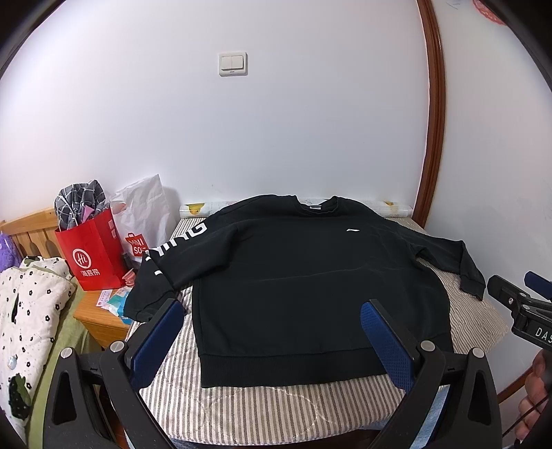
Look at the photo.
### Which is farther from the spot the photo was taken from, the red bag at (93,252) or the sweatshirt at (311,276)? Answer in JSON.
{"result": "red bag"}

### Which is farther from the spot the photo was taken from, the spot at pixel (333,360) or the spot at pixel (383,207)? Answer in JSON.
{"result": "spot at pixel (383,207)"}

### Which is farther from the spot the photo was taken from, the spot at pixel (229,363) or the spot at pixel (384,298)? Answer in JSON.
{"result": "spot at pixel (384,298)"}

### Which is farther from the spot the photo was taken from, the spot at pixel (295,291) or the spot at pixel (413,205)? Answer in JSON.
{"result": "spot at pixel (413,205)"}

